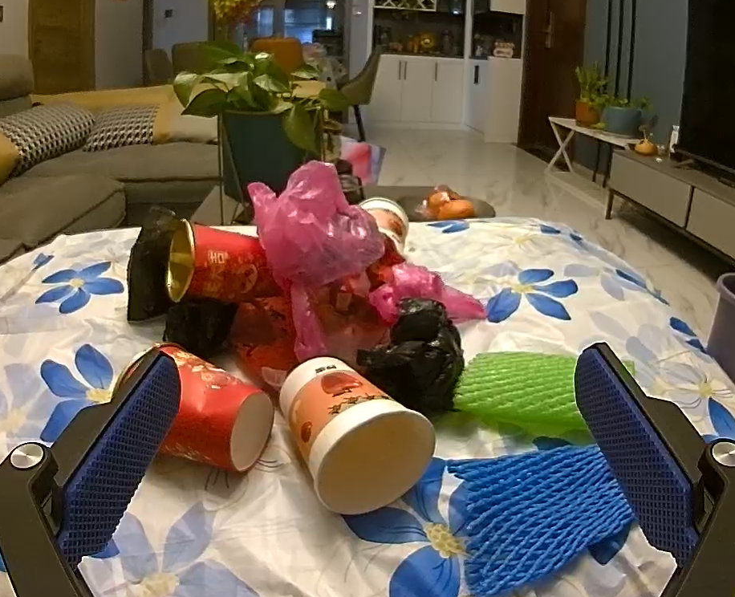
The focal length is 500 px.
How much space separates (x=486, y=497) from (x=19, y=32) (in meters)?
3.07

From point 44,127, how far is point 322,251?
6.633 feet

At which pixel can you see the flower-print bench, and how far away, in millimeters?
(264, 591), 218 millimeters

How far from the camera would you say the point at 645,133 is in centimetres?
237.3

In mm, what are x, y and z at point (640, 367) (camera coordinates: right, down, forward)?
(213, 62, 342)

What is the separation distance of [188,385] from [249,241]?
0.445 ft

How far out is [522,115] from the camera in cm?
438.9

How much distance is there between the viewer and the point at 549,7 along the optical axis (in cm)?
357.0

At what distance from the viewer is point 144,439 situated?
97 millimetres

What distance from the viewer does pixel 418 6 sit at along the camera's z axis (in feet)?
14.72

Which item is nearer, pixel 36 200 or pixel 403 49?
pixel 36 200

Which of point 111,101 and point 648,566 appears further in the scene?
point 111,101

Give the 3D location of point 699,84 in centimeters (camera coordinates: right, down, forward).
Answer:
(161.2, -96.4, 179.3)

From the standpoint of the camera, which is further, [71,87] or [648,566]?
[71,87]

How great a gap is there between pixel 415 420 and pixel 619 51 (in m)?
3.34

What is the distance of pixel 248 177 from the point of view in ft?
2.50

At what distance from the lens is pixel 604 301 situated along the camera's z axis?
16.96 inches

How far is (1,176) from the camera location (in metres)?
1.39
